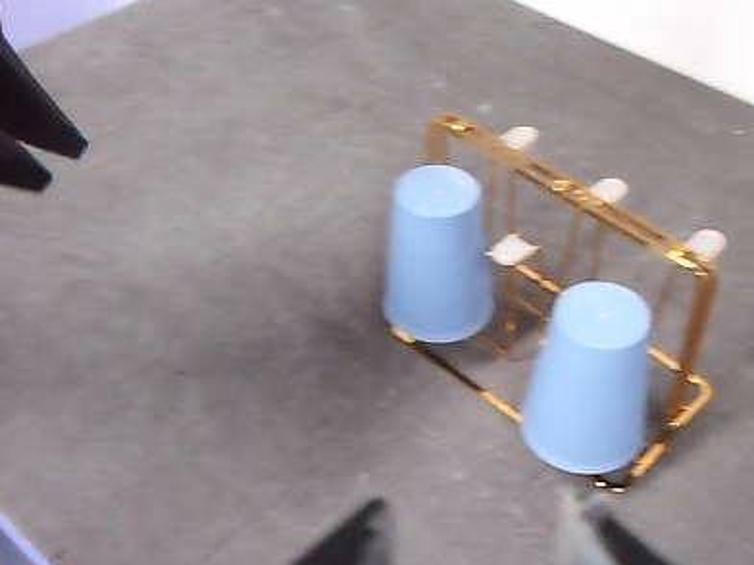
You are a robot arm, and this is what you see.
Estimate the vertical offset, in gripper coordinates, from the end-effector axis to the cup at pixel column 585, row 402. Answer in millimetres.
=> In the gripper's frame, the vertical correction needed to align with the cup at pixel column 585, row 402 is 143 mm down.
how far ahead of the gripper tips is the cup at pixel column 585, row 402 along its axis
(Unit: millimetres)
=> The approach depth from the fingertips to the cup at pixel column 585, row 402 is about 354 mm.
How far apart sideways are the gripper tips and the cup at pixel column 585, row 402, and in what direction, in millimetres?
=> I need to move sideways to line up with the cup at pixel column 585, row 402, and the move is 56 mm to the right.
